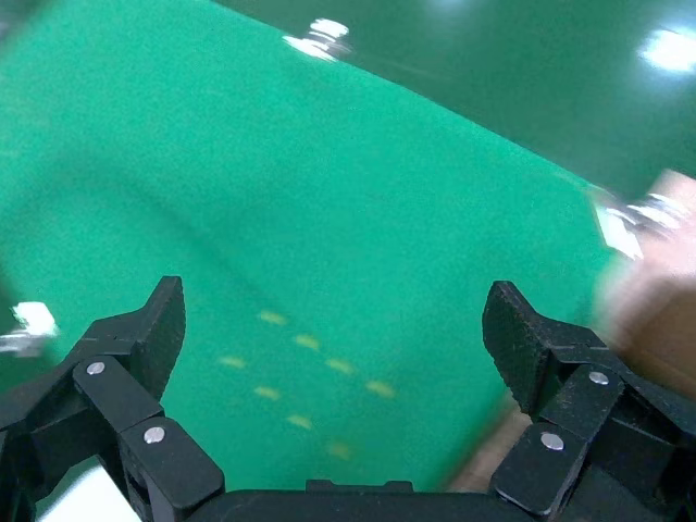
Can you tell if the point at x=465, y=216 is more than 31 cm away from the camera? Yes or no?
Yes
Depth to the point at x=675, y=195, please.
0.529 m
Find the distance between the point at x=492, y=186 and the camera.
0.553 m
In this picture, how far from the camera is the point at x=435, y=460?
0.458 m
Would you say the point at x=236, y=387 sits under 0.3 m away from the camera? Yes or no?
No
